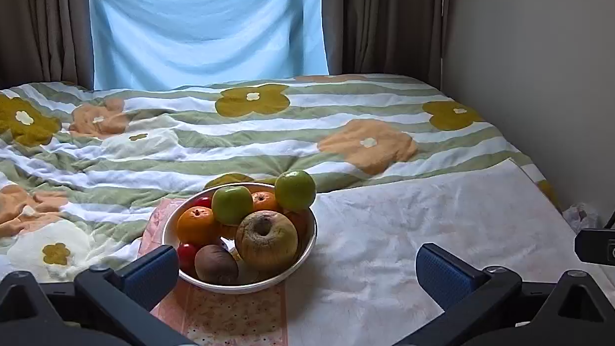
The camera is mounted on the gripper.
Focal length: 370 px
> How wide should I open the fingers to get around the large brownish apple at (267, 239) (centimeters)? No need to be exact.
About 7 centimeters across.
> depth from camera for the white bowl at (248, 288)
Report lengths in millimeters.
Around 379 millimeters.
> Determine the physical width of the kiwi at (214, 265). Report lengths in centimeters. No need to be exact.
That'd be about 5 centimeters.
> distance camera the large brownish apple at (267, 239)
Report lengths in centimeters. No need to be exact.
41 centimeters.
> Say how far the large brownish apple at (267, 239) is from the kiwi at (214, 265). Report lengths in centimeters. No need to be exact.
Roughly 7 centimeters.
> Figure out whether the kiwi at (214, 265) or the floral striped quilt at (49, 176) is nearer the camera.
The kiwi is in front.
